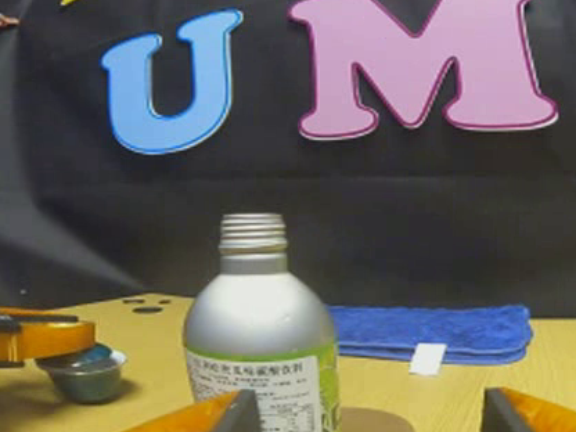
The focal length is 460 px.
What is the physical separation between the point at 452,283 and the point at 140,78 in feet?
2.102

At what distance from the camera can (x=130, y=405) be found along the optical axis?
0.350m

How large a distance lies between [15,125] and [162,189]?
1.589 ft

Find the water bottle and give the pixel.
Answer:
(267,378)

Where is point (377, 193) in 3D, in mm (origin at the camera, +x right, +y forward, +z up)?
(121, 593, 36)

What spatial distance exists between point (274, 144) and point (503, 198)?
1.100 feet

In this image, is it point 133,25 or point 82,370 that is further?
point 133,25

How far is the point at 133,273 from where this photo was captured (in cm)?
82.4

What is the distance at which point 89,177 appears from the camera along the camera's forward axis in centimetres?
82.2

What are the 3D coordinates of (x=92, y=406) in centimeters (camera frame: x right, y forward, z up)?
(-18.8, 34.2, -19.0)

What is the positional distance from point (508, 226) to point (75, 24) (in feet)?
3.042

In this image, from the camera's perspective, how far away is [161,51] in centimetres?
70.2

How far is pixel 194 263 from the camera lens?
2.470 feet

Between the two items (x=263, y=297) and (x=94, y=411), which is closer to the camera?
(x=263, y=297)

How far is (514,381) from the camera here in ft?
1.115

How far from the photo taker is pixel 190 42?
26.66 inches

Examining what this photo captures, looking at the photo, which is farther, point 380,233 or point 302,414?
point 380,233

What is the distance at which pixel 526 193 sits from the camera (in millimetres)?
503

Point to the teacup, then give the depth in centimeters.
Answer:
(87, 374), 32.7 centimeters
